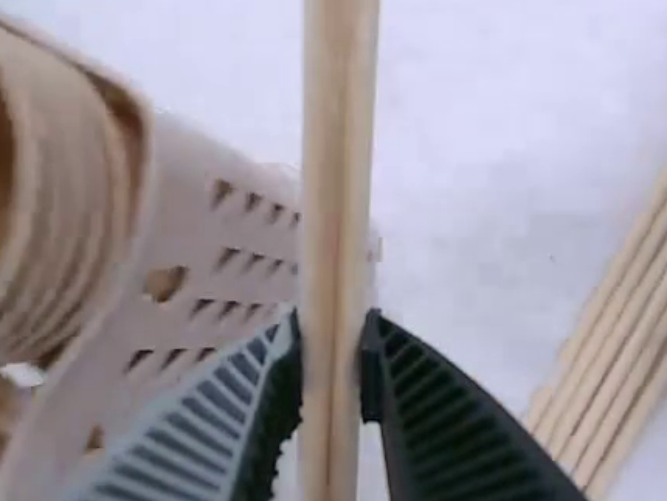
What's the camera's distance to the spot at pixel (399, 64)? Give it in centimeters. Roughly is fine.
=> 30 centimeters
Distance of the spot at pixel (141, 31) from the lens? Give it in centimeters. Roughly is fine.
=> 36 centimeters
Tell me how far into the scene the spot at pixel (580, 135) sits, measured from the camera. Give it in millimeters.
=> 267 millimeters
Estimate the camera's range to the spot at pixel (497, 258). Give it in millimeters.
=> 276 millimeters
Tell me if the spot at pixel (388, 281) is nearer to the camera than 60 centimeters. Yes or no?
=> yes
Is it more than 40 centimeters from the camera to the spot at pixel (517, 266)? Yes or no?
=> no
